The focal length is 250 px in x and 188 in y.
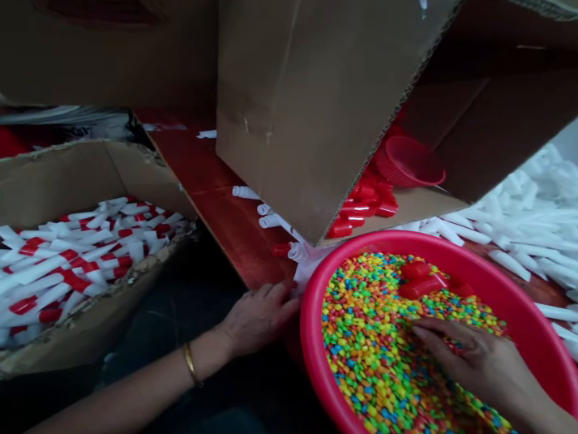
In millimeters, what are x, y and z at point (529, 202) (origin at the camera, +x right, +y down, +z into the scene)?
(593, -48, 669)

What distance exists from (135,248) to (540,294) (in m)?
0.918

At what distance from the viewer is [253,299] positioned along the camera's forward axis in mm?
308

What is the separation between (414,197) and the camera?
0.466m

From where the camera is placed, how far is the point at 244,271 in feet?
1.223

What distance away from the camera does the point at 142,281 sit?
0.448 m

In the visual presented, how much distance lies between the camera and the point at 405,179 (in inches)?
19.74

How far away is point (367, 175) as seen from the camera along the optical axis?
0.457m

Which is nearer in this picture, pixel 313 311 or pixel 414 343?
pixel 313 311

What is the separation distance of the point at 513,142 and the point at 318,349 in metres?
0.492

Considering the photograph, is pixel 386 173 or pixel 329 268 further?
pixel 386 173

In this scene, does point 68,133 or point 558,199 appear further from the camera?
point 68,133

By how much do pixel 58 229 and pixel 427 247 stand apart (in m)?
0.801

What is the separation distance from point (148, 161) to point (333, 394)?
0.706 metres

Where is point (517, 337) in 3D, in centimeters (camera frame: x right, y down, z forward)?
(30.4, 21.4, 35.7)

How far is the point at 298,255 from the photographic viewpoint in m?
0.377

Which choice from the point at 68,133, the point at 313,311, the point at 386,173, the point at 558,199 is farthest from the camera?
the point at 68,133

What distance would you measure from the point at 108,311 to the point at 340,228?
42.7 cm

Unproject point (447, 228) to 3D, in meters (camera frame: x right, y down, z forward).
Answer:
(0.346, 0.033, 0.581)

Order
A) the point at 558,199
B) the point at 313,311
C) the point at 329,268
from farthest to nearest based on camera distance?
the point at 558,199, the point at 329,268, the point at 313,311

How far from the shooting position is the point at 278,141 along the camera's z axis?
30.5 cm

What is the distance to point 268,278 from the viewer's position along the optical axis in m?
0.379

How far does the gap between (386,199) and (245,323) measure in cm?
30.7
